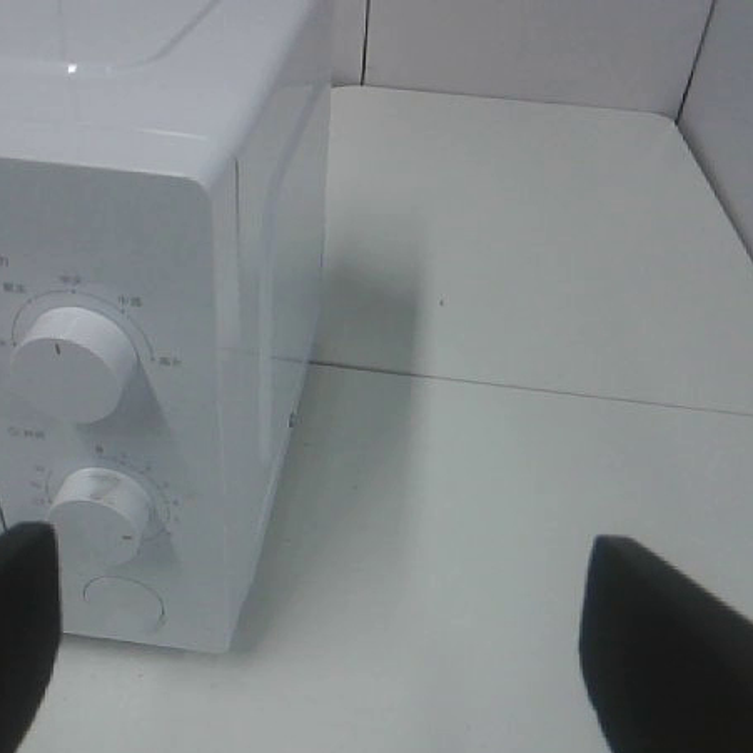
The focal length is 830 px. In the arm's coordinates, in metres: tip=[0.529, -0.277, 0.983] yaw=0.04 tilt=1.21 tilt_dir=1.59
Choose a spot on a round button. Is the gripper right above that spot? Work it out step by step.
Round button: at (75, 359)
Where the gripper would land: below the picture
Offset right in the picture ~ -0.076 m
Offset up in the picture ~ 0.140 m
Picture right, in the arm's axes = (cos(yaw), sin(yaw)) = (cos(0.04), sin(0.04)) = (0.999, 0.040)
Picture up, in the arm's axes = (-sin(yaw), cos(yaw)) = (-0.040, 0.999)
Move = offset right * picture right + offset up * picture up = -0.076 * (0.999, 0.040) + 0.140 * (-0.040, 0.999) = (-0.082, 0.137) m
New position = tip + move = (0.529, -0.277) + (-0.082, 0.137) = (0.447, -0.140) m
Length of the move = sqrt((-0.082)**2 + 0.137**2) = 0.160 m
Lined up (within 0.02 m)? 0.160 >= 0.02, so no
